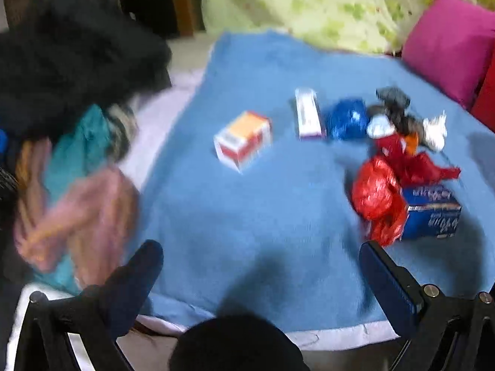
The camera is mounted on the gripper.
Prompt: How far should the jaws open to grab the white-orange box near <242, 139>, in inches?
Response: I'd put it at 2.3 in.

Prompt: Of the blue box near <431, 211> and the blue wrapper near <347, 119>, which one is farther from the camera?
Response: The blue wrapper, I'd say.

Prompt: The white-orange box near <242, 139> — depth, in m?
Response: The depth is 0.315 m.

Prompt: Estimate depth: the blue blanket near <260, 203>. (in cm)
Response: Estimated at 29.5 cm.

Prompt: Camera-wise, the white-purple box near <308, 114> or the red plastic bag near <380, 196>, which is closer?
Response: The red plastic bag is closer.

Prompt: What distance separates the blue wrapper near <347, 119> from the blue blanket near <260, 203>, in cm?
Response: I get 18.8 cm.

